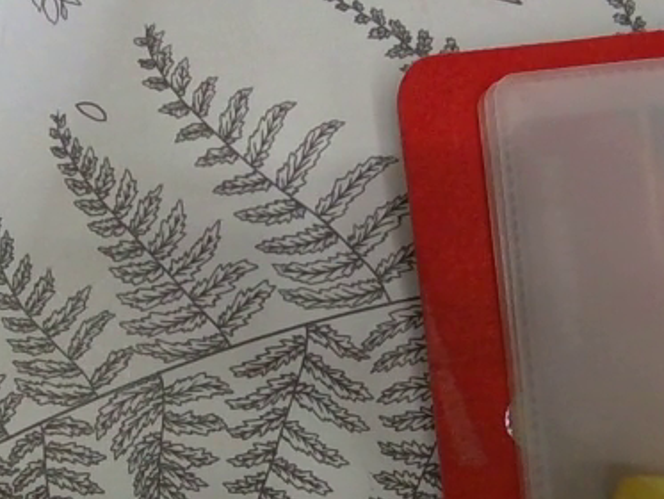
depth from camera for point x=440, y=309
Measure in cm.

approx. 10.5 centimetres

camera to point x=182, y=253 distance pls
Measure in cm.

approx. 10.4 centimetres

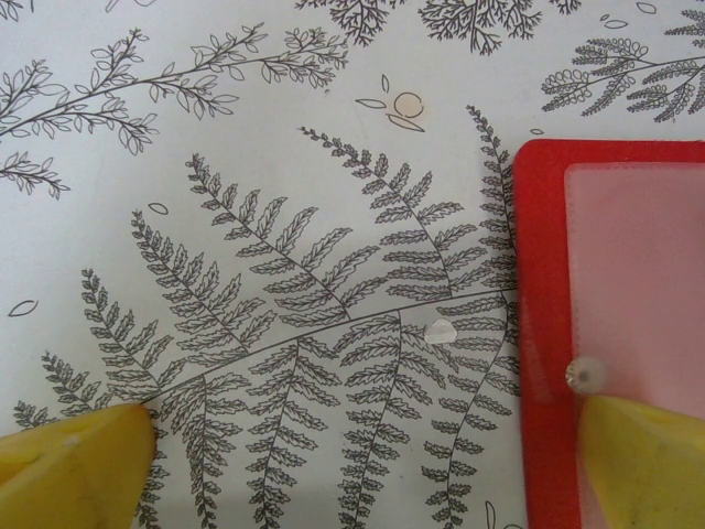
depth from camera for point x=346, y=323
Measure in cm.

approx. 10.1 centimetres

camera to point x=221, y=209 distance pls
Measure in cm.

approx. 10.5 centimetres

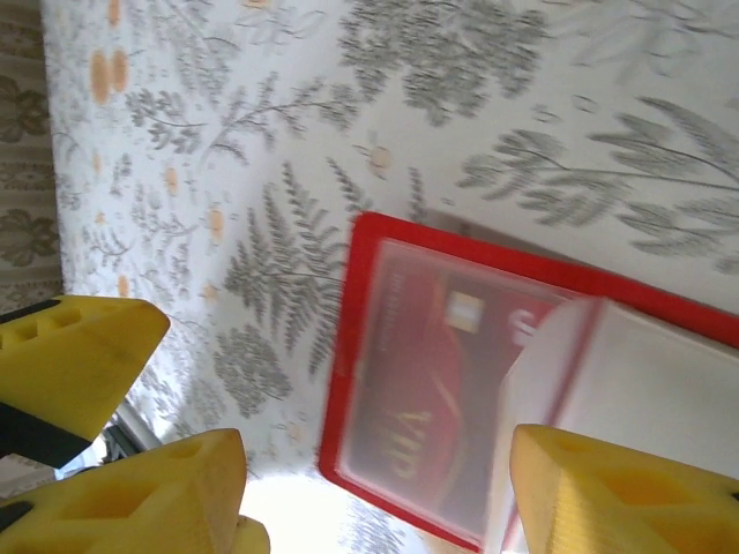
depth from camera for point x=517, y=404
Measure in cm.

approx. 13.3 centimetres

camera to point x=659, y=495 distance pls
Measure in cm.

approx. 7.0 centimetres

